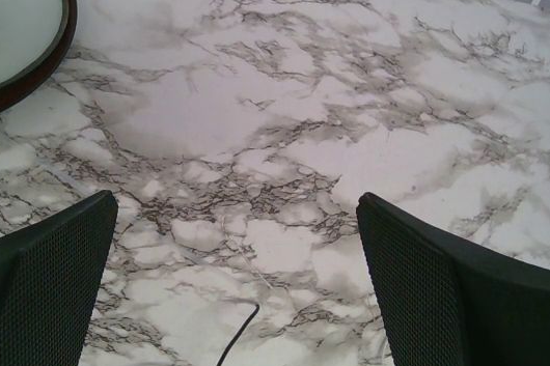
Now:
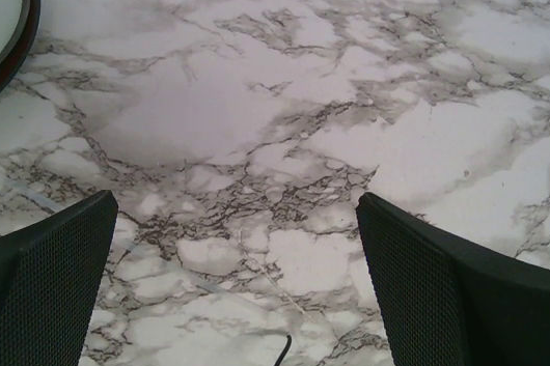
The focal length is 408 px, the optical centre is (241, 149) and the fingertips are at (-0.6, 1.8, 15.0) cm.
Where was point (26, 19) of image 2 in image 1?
[64, 29]
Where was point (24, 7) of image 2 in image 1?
[63, 20]
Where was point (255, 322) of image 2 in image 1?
[231, 291]
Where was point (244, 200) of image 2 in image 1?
[229, 192]
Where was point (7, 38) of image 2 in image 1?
[48, 44]
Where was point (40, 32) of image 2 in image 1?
[73, 41]
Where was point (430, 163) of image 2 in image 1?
[384, 177]
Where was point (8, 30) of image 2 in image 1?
[49, 37]
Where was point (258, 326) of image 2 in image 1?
[233, 294]
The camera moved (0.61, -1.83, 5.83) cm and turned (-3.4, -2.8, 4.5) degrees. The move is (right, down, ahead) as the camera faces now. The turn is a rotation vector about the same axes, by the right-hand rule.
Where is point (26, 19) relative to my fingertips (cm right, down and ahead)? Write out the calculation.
In image 1: (64, 29)
Lens distortion: small
With the camera's turn undone = (64, 29) rotated by (3.4, 2.8, -4.5) degrees = (75, 19)
Parallax in x = 75 - 26 = 49 px
Pixels from centre = 75 - 241 = -166 px
Depth = (focal length * move right - pixels from centre * move ahead) / parallax = (408 * 0.61 - (-166) * 5.83) / 49 = (248.88 - (-967.78)) / 49 = 1216.66 / 49 = 24.8 cm
Right of the camera ≈ -13.2 cm
Down from the camera ≈ -8.1 cm
Offset = (right, down, depth) - fingertips = (-13.2, -8.1, 24.8) - (-0.6, 1.8, 15.0) = (-12.6, -9.9, 9.8) cm
If I closed now, would that point be between the fingertips? no
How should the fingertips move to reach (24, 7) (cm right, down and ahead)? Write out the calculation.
In image 1: (63, 20)
Lens distortion: small
With the camera's turn undone = (63, 20) rotated by (3.4, 2.8, -4.5) degrees = (73, 10)
Parallax in x = 73 - 24 = 49 px
Pixels from centre = 73 - 241 = -168 px
Depth = (focal length * move right - pixels from centre * move ahead) / parallax = (408 * 0.61 - (-168) * 5.83) / 49 = (248.88 - (-979.44)) / 49 = 1228.32 / 49 = 25.1 cm
Right of the camera ≈ -13.5 cm
Down from the camera ≈ -8.8 cm
Offset = (right, down, depth) - fingertips = (-13.5, -8.8, 25.1) - (-0.6, 1.8, 15.0) = (-12.9, -10.6, 10.1) cm
If I closed now, would that point be between the fingertips? no
